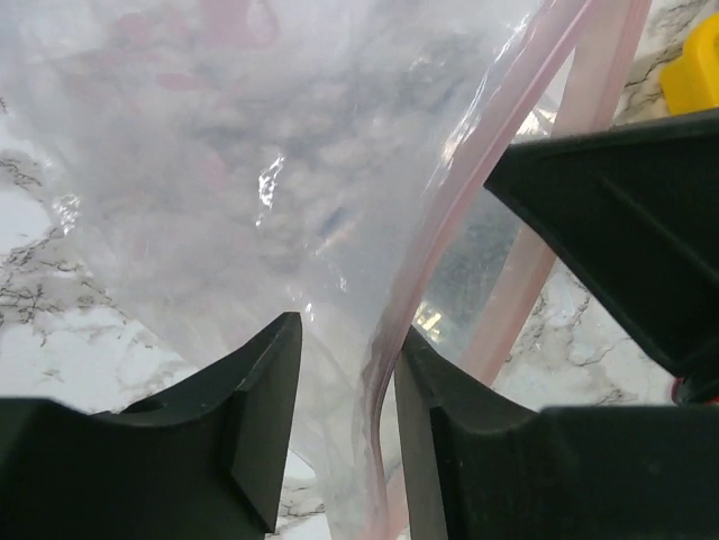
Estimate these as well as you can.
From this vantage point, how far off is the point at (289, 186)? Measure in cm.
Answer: 34.3
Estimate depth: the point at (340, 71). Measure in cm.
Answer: 33.0
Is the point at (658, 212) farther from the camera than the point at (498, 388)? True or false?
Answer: False.
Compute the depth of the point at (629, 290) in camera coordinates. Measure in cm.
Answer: 12.2
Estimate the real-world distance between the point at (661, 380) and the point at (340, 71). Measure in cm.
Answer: 35.2
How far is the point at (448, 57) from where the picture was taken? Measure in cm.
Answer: 32.6
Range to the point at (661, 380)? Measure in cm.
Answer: 35.2
